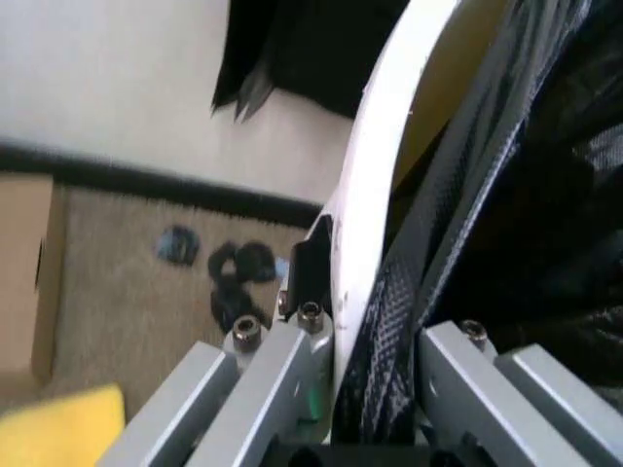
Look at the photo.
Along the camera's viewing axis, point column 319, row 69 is 35.9 cm out.
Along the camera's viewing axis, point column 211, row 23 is 33.2 cm out.
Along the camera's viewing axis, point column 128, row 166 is 42.5 cm out.
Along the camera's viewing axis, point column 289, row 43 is 33.4 cm out.
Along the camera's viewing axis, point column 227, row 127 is 42.0 cm out.
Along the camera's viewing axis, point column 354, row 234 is 8.5 cm out.
